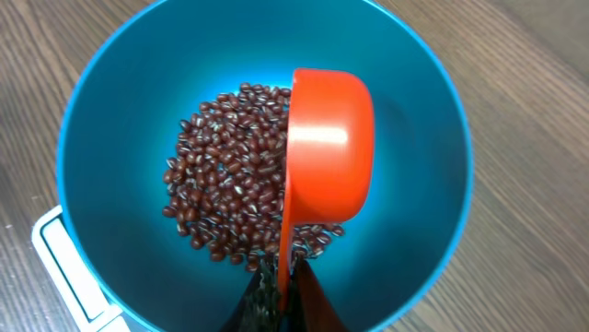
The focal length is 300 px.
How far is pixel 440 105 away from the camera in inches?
5.38

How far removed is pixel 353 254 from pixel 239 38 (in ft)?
0.447

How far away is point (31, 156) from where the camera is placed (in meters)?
0.213

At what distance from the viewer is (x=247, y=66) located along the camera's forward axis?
0.187 m

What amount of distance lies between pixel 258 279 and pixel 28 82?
0.877 ft

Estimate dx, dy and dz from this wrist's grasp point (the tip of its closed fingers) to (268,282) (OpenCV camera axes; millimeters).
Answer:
(-6, -6, -21)

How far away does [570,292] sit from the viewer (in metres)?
0.210

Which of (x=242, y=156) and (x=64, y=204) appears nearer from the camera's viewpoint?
(x=64, y=204)

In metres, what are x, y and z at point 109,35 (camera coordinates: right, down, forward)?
(-0.154, -0.108, 0.249)

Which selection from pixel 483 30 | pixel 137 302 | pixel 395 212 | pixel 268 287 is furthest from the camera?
pixel 483 30

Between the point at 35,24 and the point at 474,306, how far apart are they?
403 millimetres

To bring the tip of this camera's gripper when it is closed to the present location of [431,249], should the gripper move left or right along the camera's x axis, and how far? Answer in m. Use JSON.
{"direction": "right", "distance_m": 0.056}

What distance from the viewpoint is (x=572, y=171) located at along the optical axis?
240mm

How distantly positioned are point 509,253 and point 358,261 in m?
0.140

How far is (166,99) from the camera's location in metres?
0.169

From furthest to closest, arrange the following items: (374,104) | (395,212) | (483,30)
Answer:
(483,30) → (374,104) → (395,212)

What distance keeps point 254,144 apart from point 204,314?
0.092m

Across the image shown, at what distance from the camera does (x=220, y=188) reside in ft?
0.559

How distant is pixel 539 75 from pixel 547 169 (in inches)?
3.60

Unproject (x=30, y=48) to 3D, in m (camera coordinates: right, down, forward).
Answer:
(-0.212, -0.094, 0.240)

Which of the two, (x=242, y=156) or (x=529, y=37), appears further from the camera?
(x=529, y=37)

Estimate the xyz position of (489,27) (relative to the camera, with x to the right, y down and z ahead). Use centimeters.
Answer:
(18.8, -13.1, 28.2)

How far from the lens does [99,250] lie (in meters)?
0.111

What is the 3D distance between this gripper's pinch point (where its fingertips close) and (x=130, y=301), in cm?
5.7

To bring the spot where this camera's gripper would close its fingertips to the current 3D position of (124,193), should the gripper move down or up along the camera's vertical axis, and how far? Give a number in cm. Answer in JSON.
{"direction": "up", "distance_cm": 2.1}

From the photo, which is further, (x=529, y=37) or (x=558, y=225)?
(x=529, y=37)

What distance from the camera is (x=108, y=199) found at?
5.15 inches
